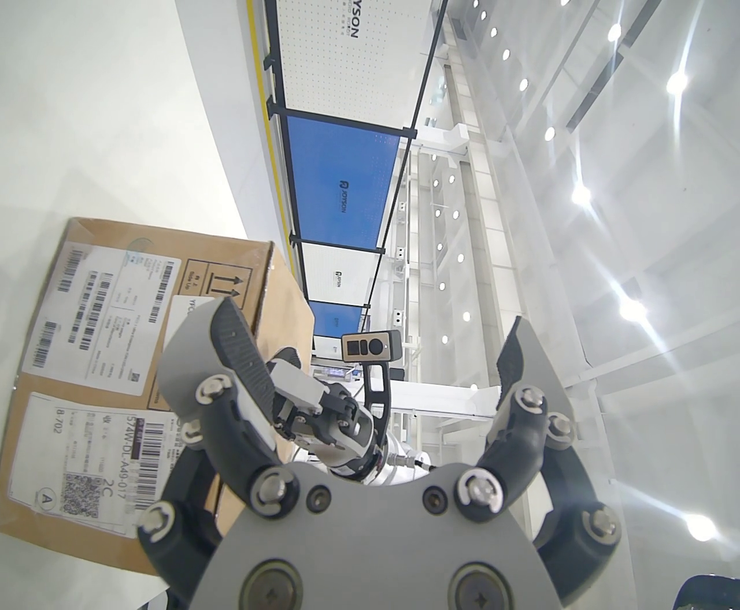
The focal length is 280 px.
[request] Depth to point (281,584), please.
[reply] 4.7 cm
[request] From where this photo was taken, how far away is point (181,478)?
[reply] 7.2 cm
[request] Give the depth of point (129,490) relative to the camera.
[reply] 16.4 cm
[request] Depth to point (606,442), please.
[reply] 367.9 cm
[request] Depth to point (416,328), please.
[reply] 697.3 cm
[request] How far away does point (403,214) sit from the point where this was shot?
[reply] 754.4 cm
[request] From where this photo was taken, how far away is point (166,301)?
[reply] 19.4 cm
